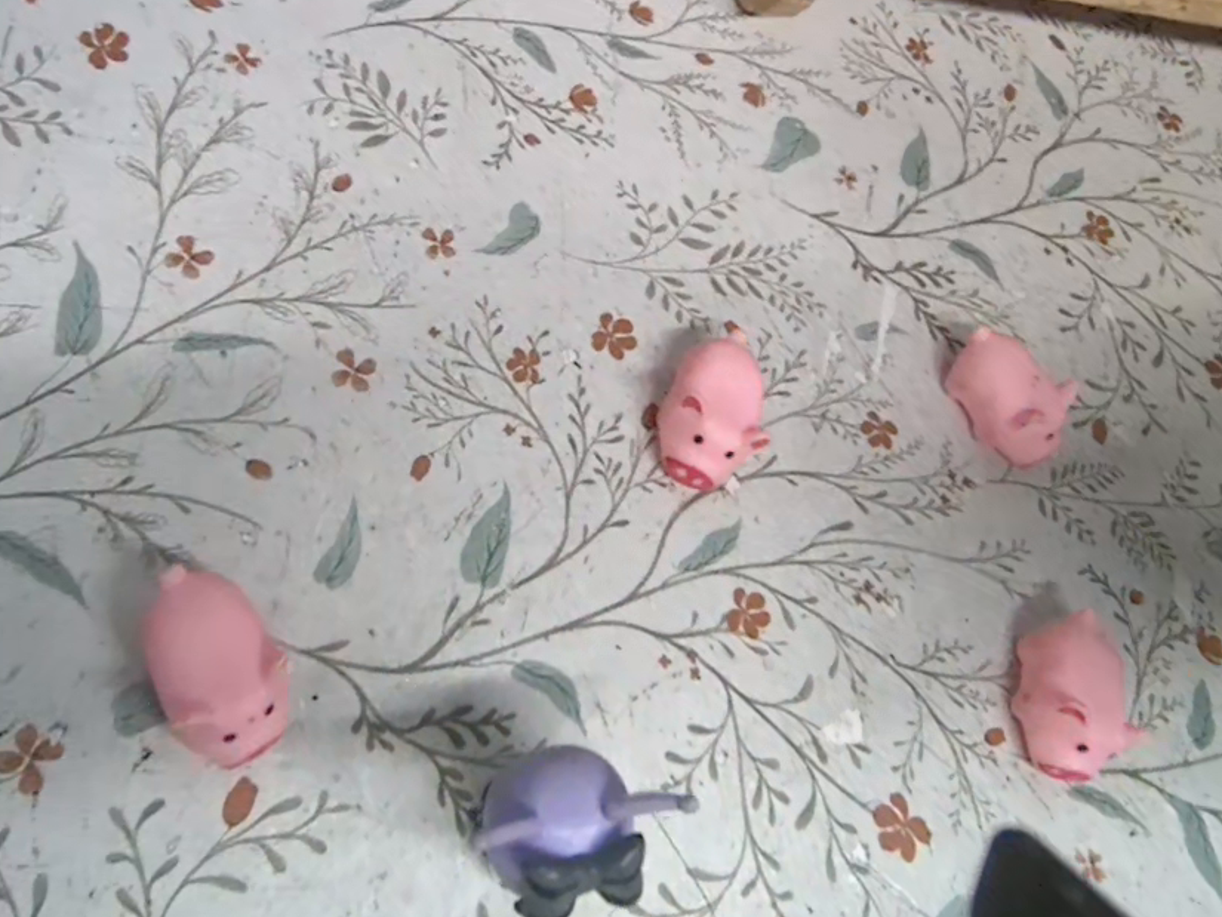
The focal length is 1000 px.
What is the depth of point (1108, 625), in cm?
35.9
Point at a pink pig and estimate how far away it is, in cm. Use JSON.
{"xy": [215, 658], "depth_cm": 25.1}
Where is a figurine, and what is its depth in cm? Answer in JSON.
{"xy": [560, 843], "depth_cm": 23.3}
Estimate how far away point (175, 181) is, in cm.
32.7
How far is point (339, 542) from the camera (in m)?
0.297
